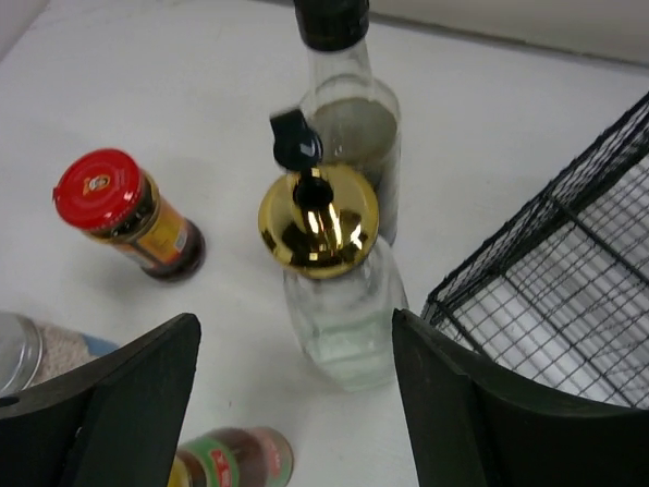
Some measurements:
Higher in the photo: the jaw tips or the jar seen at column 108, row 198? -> the jar seen at column 108, row 198
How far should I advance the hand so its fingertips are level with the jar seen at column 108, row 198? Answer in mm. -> 145
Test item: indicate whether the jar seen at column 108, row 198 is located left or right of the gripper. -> left
